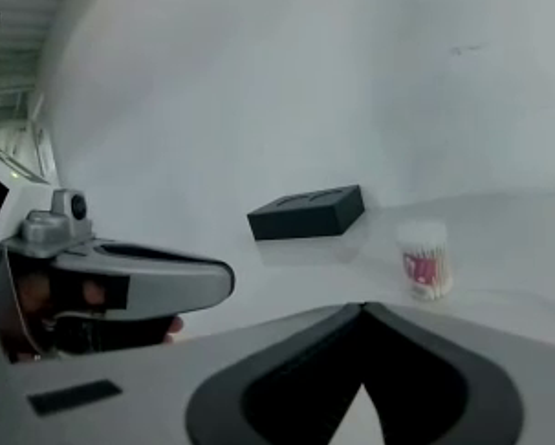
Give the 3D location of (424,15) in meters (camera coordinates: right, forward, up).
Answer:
(0.272, 0.395, 0.410)

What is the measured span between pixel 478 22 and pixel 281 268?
60.0 centimetres

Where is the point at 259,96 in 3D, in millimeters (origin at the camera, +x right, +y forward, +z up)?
(-61, 702, 331)

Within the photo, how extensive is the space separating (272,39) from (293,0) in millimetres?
113

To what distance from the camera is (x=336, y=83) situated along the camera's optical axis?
0.565 metres

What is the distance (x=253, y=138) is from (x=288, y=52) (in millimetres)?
254

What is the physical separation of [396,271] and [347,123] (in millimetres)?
376

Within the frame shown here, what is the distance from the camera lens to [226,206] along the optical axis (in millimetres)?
930

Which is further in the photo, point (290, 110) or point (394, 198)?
point (290, 110)

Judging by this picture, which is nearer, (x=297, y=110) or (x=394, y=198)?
(x=394, y=198)

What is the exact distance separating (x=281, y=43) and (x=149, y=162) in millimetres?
773

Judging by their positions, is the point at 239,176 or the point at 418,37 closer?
the point at 418,37

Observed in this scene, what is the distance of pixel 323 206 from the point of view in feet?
1.783

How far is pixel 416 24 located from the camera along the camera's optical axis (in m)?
0.411

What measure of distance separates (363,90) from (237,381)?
60.0 cm

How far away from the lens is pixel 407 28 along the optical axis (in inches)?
16.73

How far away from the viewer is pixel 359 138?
0.581 meters

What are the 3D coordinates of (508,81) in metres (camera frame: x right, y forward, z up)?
(0.422, 0.350, 0.255)

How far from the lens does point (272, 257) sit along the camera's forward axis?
1.839 ft

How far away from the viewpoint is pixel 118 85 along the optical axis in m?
1.140

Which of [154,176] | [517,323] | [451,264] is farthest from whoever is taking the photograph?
[154,176]

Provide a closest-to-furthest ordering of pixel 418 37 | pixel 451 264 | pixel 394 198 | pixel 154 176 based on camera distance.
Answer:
pixel 451 264
pixel 418 37
pixel 394 198
pixel 154 176

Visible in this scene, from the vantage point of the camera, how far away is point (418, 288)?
0.894 ft
